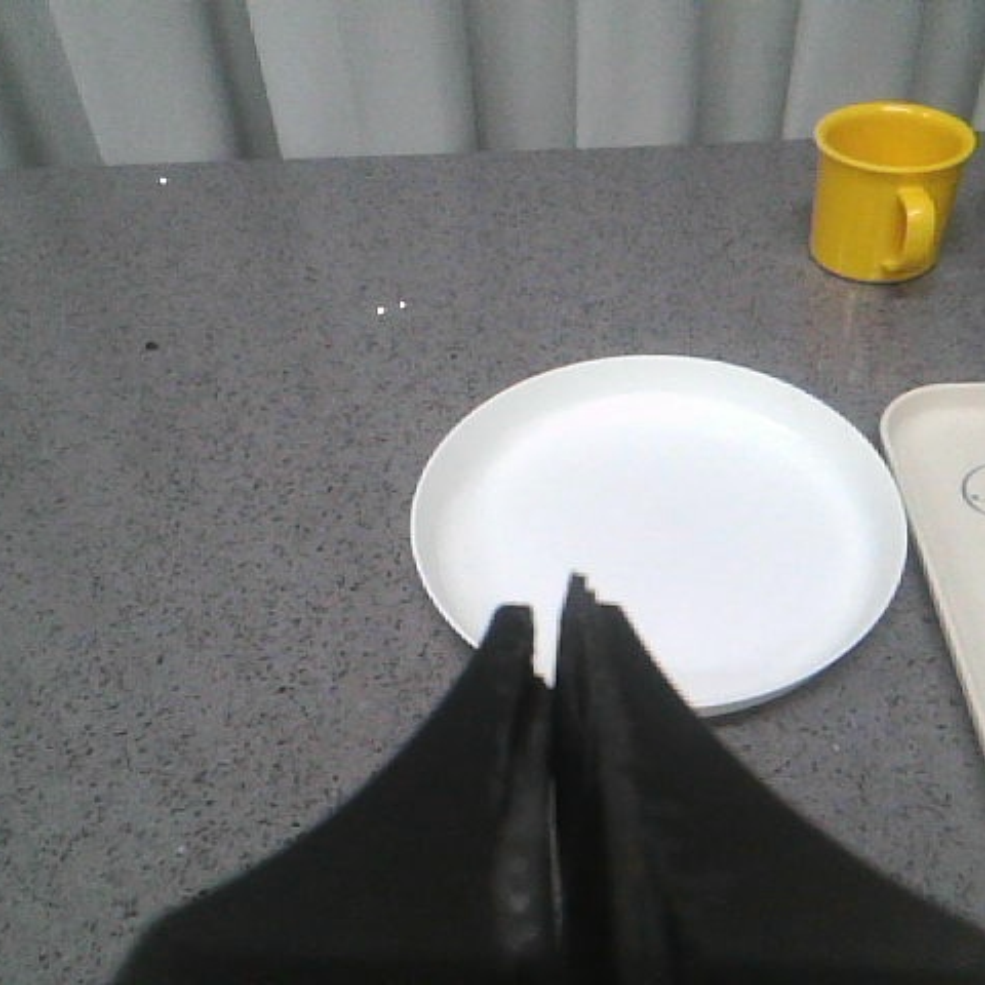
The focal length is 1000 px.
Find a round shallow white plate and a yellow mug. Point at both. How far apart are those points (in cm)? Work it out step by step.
Round shallow white plate: at (715, 501), depth ~ 41.1 cm
Yellow mug: at (897, 224), depth ~ 49.1 cm
Offset in the image plane ~ 16.5 cm
Depth offset = 49.1 - 41.1 = 8.0 cm
Total distance = sqrt(offset in the image plane**2 + depth offset**2) = sqrt(16.5**2 + 8.0**2) = 18.3 cm
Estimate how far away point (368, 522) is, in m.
0.412
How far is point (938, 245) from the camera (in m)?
0.528
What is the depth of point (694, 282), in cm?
53.4
